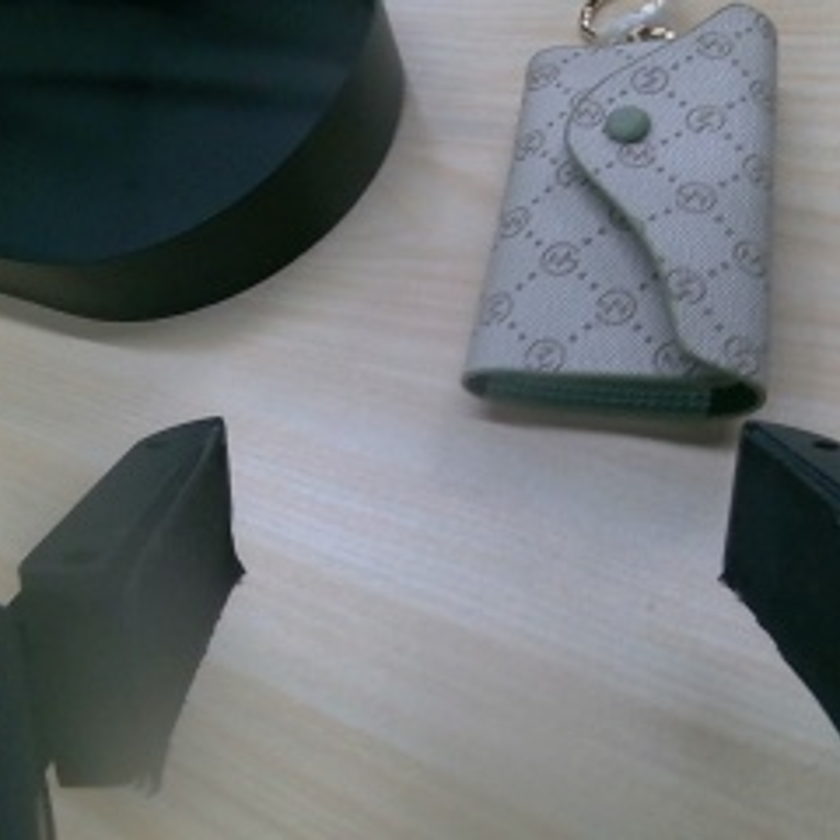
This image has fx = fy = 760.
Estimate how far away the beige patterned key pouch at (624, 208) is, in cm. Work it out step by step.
Actual span ≈ 5.9 cm
Opposite edges: (504, 205), (766, 213)
Apparent span = √((766 - 504)² + (213 - 205)²) = 262 px
Depth = focal length · actual span / apparent span = 760 · 5.9 / 262 = 17.1 cm
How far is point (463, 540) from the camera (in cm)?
17.3
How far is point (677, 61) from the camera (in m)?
0.184
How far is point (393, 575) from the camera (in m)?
0.174
